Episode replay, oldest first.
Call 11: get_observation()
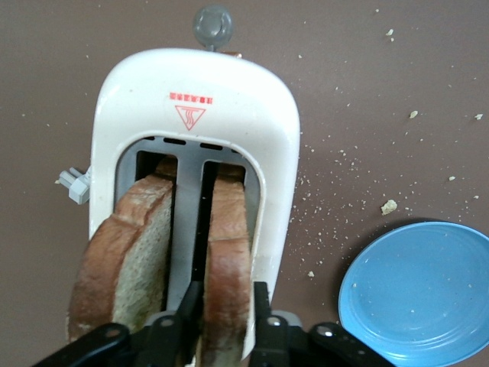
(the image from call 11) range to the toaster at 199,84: 162 millimetres
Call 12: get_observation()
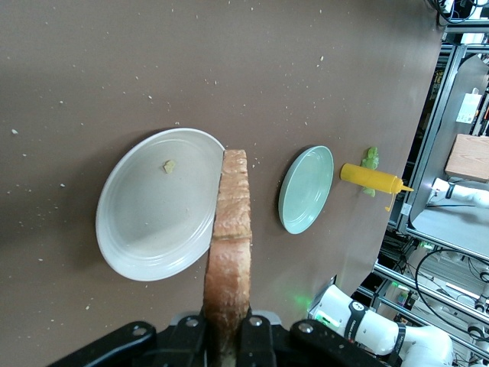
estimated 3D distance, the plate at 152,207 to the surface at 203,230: 97 millimetres
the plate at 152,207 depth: 368 millimetres
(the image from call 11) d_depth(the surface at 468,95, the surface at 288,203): 120 millimetres
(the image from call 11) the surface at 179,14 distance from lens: 299 millimetres
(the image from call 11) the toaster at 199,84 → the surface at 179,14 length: 187 millimetres
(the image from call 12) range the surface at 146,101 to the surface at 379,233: 1393 millimetres
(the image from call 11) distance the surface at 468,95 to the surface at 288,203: 260 millimetres
